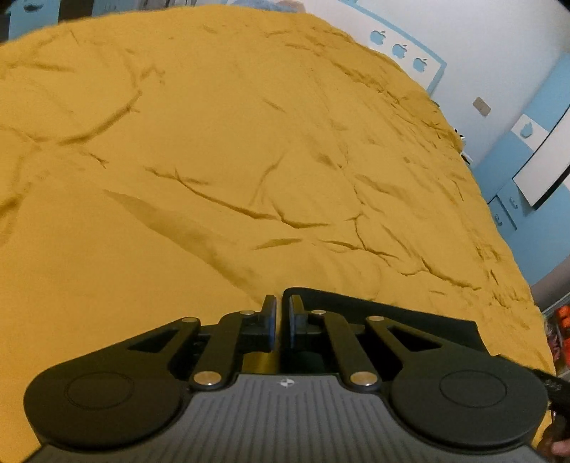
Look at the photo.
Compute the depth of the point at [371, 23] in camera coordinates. Looks like 47.5 inches.
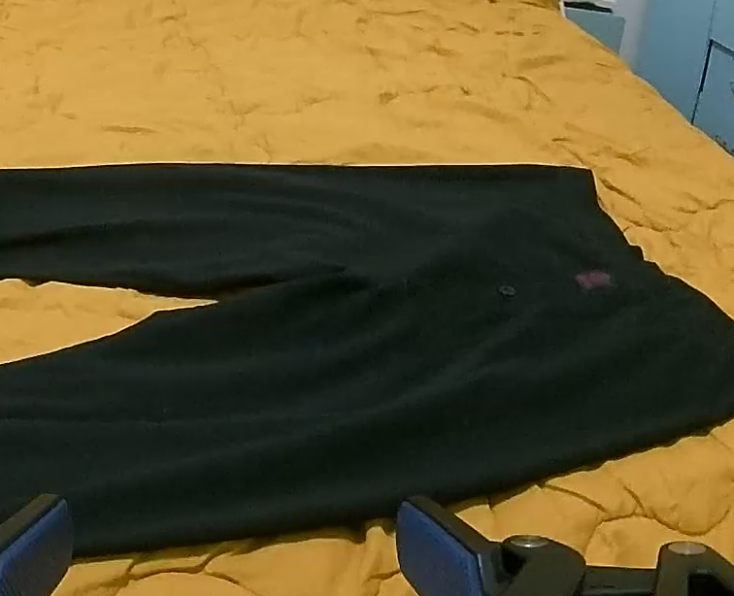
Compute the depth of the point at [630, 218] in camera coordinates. Looks like 26.9 inches.
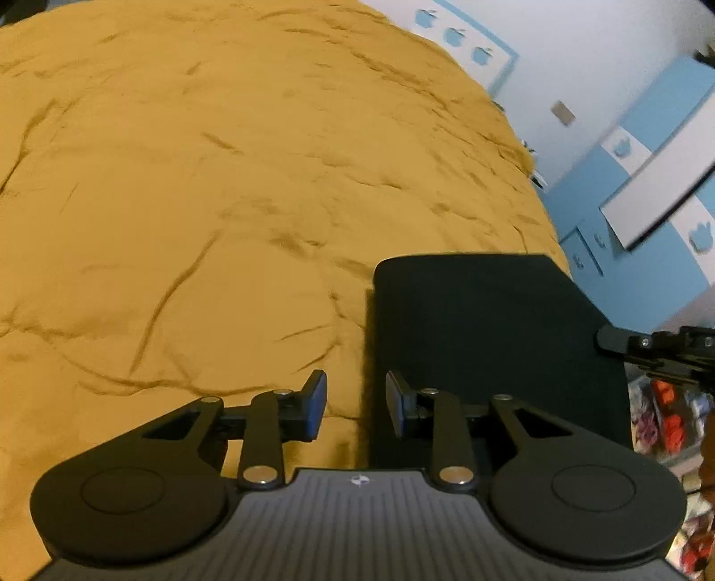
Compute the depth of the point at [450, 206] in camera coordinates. Looks like 19.1 inches.
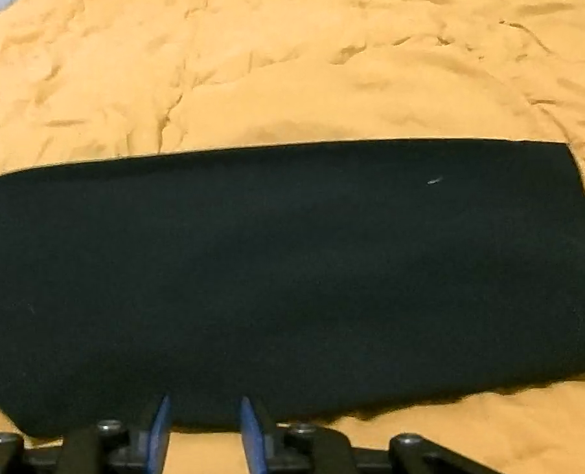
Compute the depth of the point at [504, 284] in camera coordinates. Looks like 9.1 inches.
